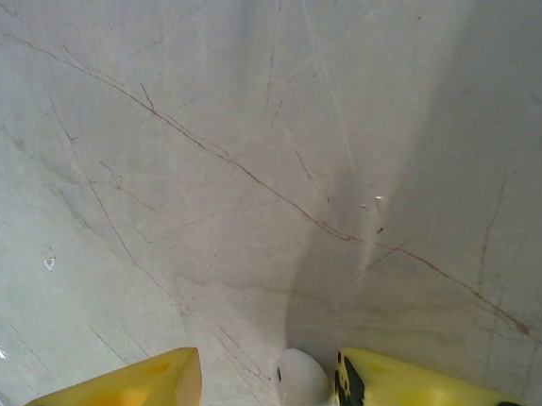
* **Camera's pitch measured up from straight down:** 33°
